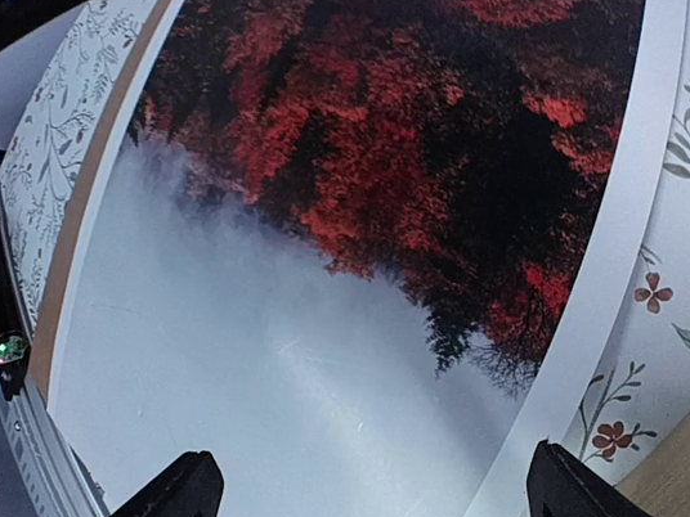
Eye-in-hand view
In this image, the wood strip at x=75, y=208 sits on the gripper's left.
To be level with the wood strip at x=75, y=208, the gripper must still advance 19.3 cm.
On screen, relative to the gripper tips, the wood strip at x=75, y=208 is higher.
